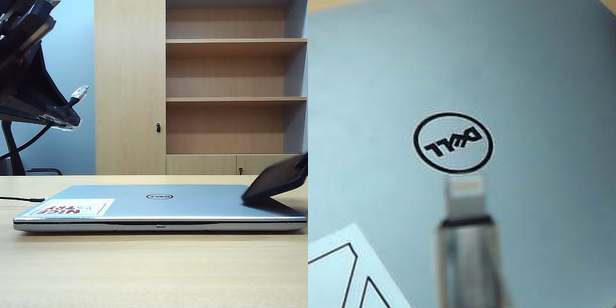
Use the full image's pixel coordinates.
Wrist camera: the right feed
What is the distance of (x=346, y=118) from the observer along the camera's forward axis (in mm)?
275

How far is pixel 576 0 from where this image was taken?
1.207 feet

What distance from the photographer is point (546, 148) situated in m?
0.281

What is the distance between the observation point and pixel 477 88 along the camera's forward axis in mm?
302

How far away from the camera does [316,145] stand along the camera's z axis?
26.3cm

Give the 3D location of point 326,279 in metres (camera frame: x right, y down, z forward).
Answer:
(-0.054, 0.051, 0.221)

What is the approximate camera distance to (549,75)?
317 mm

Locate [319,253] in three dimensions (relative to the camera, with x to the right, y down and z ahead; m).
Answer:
(-0.058, 0.041, 0.228)

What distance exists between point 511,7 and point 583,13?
0.166ft

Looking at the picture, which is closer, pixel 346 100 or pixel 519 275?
pixel 519 275

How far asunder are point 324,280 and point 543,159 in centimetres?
12.1

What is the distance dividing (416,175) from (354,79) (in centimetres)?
6.9

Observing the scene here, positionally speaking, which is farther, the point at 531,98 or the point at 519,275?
the point at 531,98

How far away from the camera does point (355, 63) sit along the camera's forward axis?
0.300 m

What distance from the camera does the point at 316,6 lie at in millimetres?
358

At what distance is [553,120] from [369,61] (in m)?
0.105

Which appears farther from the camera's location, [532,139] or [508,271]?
[532,139]
